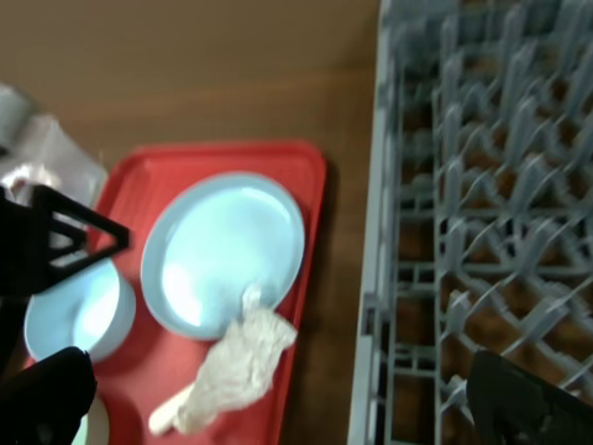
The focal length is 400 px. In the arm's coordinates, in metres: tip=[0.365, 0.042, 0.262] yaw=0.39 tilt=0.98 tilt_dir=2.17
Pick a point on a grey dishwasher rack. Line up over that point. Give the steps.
Grey dishwasher rack: pixel (529, 186)
Going straight down, the gripper lands at: (361, 418)
Offset right in the image ≈ 0.136 m
Offset up in the image ≈ 0.158 m
Image right, in the arm's axes = (cos(yaw), sin(yaw)) = (cos(0.39), sin(0.39)) = (0.925, 0.380)
Image up, in the arm's axes = (-sin(yaw), cos(yaw)) = (-0.380, 0.925)
Move = offset right × image right + offset up × image up = 0.136 × (0.925, 0.380) + 0.158 × (-0.380, 0.925) = (0.066, 0.198) m
New position = tip + move = (0.365, 0.042) + (0.066, 0.198) = (0.431, 0.240) m
Distance to move = √(0.066² + 0.198²) = 0.209 m
Lined up before moving (within 0.02 m)? 0.209 ≥ 0.02, so no
